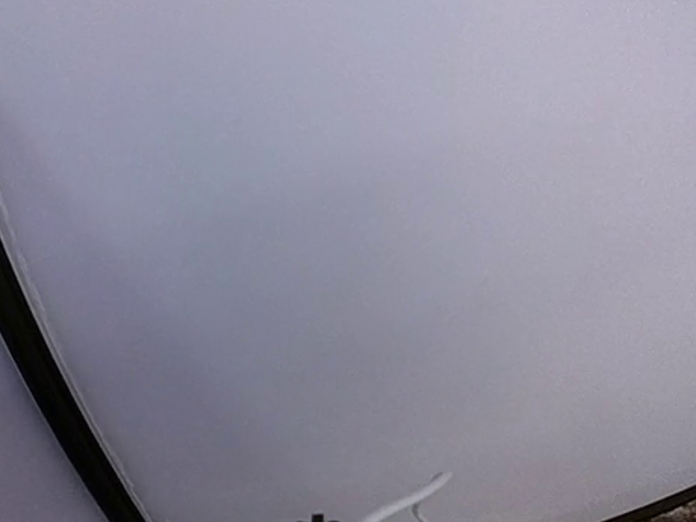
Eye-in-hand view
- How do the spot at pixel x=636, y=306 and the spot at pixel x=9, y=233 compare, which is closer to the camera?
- the spot at pixel x=9, y=233
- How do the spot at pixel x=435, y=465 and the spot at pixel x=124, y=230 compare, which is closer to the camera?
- the spot at pixel x=124, y=230
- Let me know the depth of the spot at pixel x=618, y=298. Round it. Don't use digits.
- forty-nine centimetres
